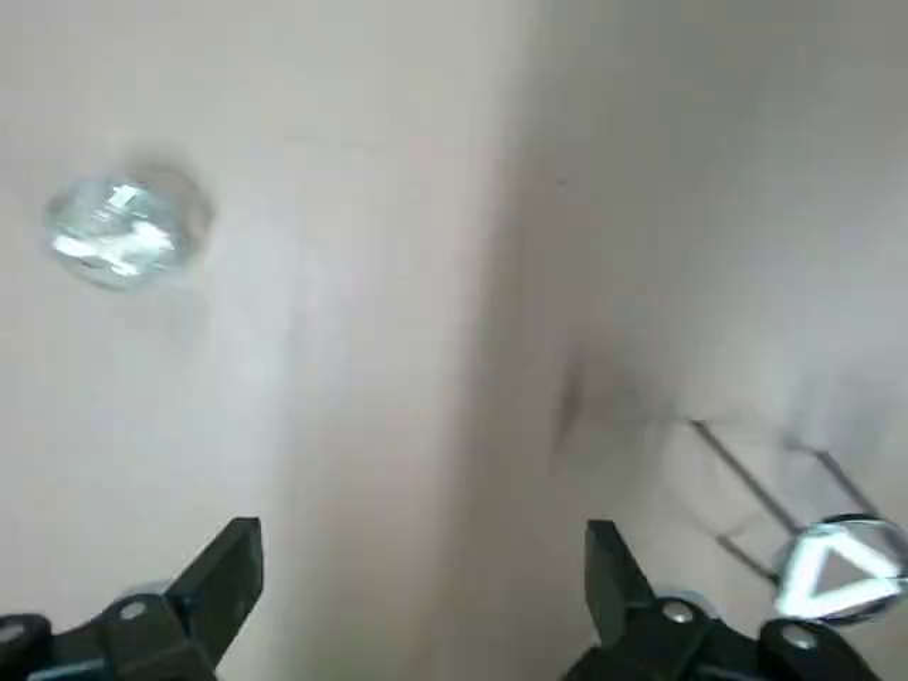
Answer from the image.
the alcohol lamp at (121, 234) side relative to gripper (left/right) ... Left.
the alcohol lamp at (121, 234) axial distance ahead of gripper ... 0.26 metres.
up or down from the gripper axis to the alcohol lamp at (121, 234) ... Up.
